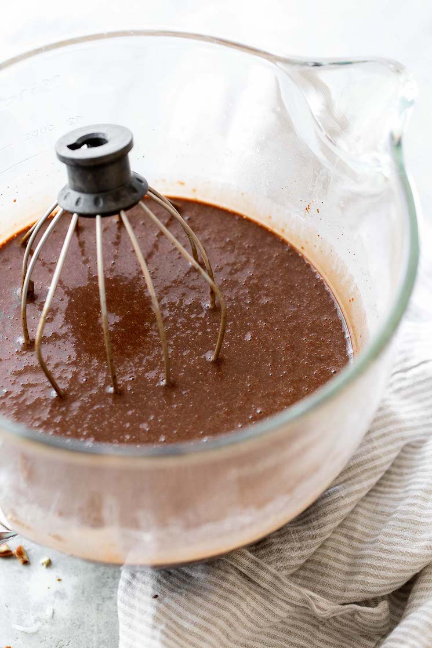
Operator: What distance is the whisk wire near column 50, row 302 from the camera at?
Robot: 57.4 cm, roughly.
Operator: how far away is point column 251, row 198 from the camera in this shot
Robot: Around 74.2 cm.
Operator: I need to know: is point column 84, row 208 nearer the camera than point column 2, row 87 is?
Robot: Yes.
